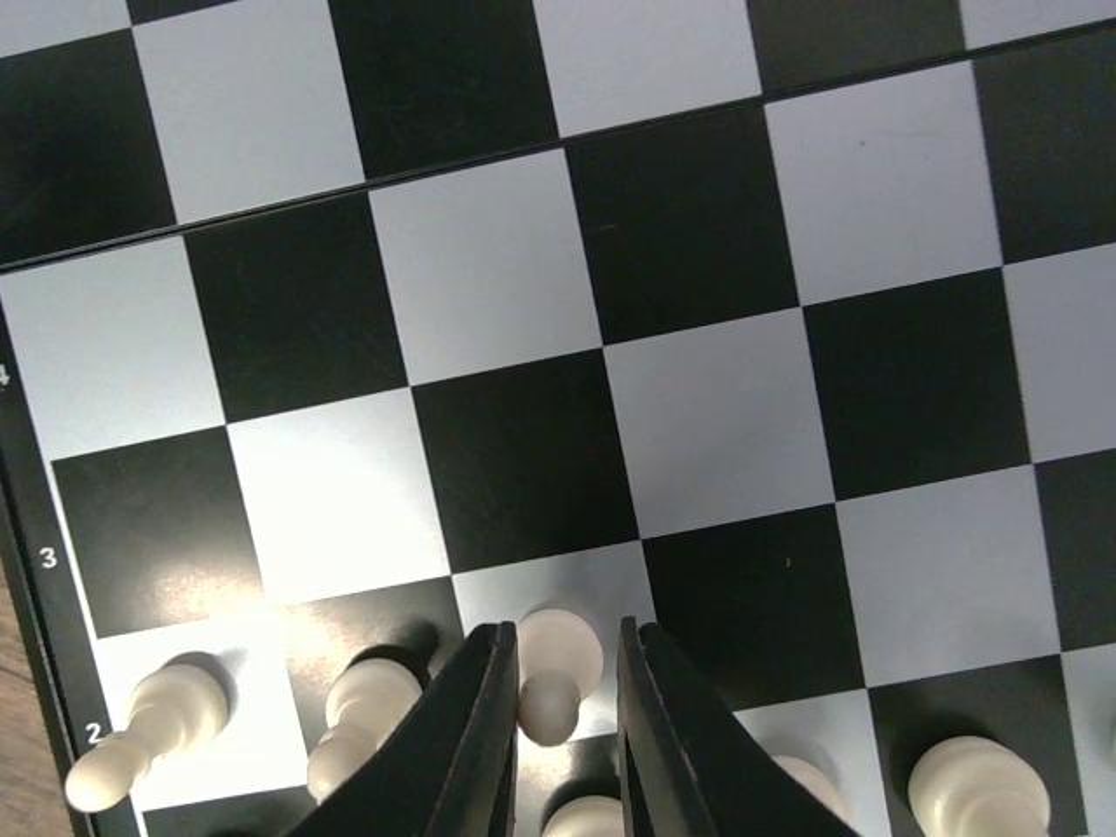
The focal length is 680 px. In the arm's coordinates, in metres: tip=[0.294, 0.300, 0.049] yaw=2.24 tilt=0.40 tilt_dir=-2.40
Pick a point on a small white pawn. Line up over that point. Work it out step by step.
Small white pawn: at (560, 646)
Where the gripper would land: (565, 663)
Gap right in the picture ≈ -0.001 m
Gap up in the picture ≈ 0.001 m
Picture right, in the arm's axes = (cos(yaw), sin(yaw)) = (cos(2.24), sin(2.24)) = (-0.620, 0.784)
Picture up, in the arm's axes = (-sin(yaw), cos(yaw)) = (-0.784, -0.620)
Move = gap right × picture right + gap up × picture up = -0.001 × (-0.620, 0.784) + 0.001 × (-0.784, -0.620) = (0.000, -0.001) m
Target = tip + move = (0.294, 0.300) + (0.000, -0.001) = (0.294, 0.299) m
Distance to move = √(0.000² + (-0.001)²) = 0.001 m
Lined up already (within 0.02 m)? 0.001 < 0.02, so yes
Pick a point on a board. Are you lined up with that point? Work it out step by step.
Board: at (428, 321)
Where the gripper would land: (565, 663)
Gap right in the picture ≈ -0.022 m
Gap up in the picture ≈ 0.049 m
Picture right, in the arm's axes = (cos(yaw), sin(yaw)) = (cos(2.24), sin(2.24)) = (-0.620, 0.784)
Picture up, in the arm's axes = (-sin(yaw), cos(yaw)) = (-0.784, -0.620)
Move = gap right × picture right + gap up × picture up = -0.022 × (-0.620, 0.784) + 0.049 × (-0.784, -0.620) = (-0.025, -0.048) m
Target = tip + move = (0.294, 0.300) + (-0.025, -0.048) = (0.269, 0.252) m
Distance to move = √((-0.025)² + (-0.048)²) = 0.054 m
Lined up (within 0.02 m)? 0.054 ≥ 0.02, so no
